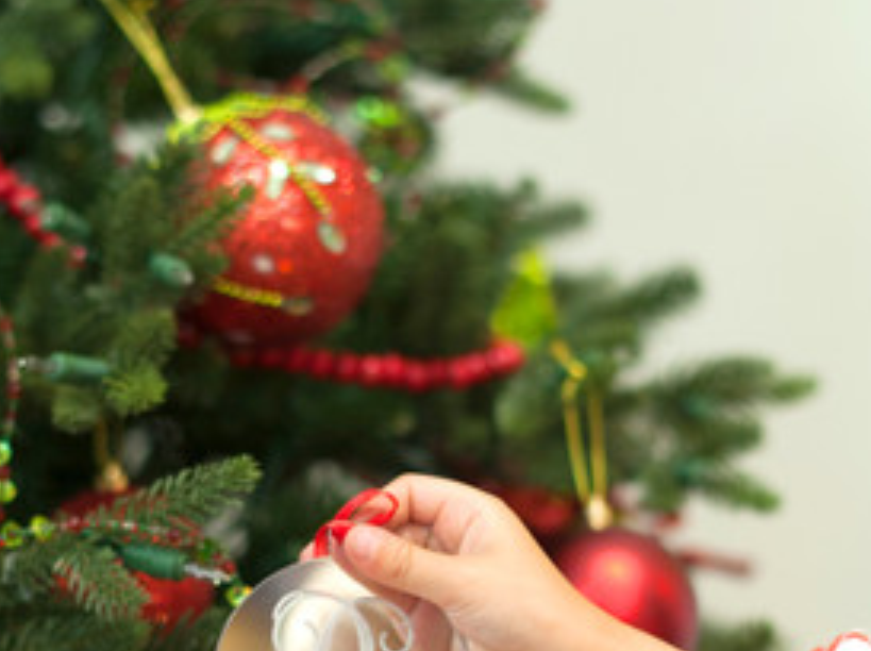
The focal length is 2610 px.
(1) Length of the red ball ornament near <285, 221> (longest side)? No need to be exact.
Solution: around 4 inches
